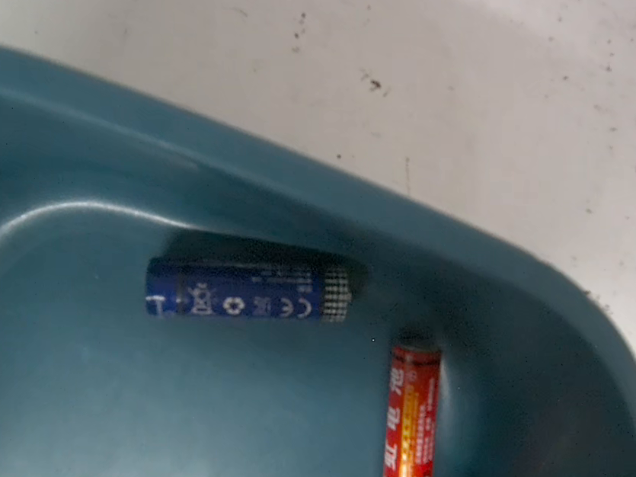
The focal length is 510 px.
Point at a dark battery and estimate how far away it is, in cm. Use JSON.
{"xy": [188, 288], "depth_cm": 12.2}
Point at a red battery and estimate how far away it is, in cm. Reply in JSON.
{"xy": [417, 361], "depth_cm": 13.7}
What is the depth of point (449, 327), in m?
0.141
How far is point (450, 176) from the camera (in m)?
0.143
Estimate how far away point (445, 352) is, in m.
0.144
